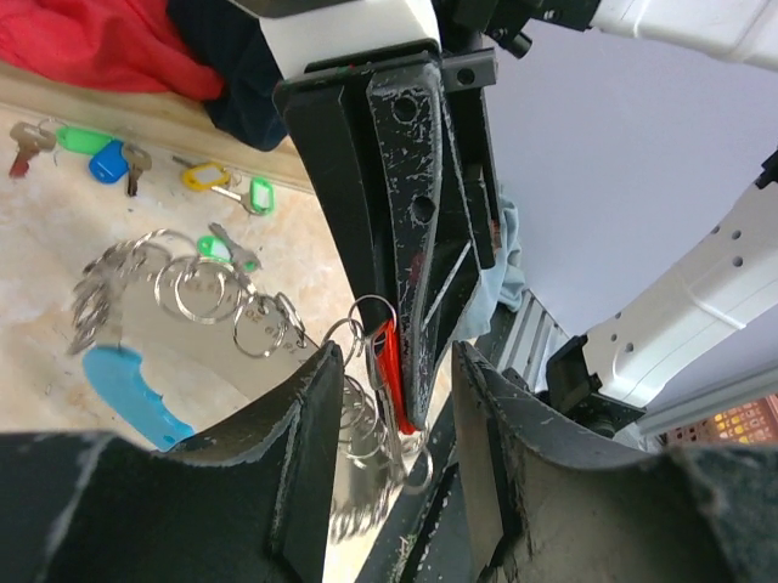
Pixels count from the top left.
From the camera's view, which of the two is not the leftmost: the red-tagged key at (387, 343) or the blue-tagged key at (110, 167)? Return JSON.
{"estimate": "the red-tagged key"}
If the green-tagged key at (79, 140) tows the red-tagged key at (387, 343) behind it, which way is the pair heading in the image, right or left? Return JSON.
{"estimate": "left"}
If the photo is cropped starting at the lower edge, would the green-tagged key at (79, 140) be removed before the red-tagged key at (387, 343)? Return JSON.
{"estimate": "no"}
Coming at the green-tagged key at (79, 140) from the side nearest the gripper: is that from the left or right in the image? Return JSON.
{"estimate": "right"}
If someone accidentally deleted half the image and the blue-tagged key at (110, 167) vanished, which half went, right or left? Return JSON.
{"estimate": "left"}
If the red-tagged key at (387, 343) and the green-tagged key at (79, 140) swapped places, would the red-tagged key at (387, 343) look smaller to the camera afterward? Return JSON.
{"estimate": "yes"}
